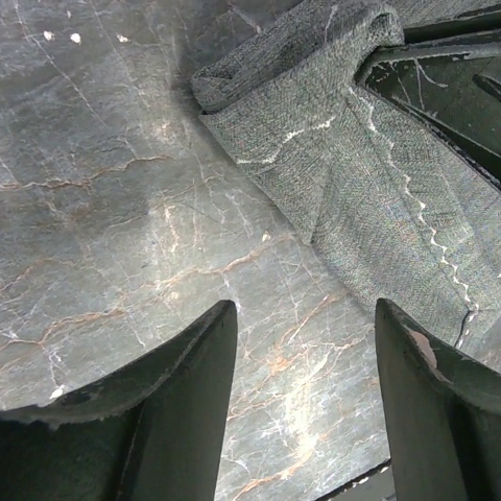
how far is the cloth at (418, 234) away from the gripper tips
Measure in cm. Reply in plain English. Answer: The straight-line distance between the gripper tips and the cloth at (418, 234) is 11.9 cm.
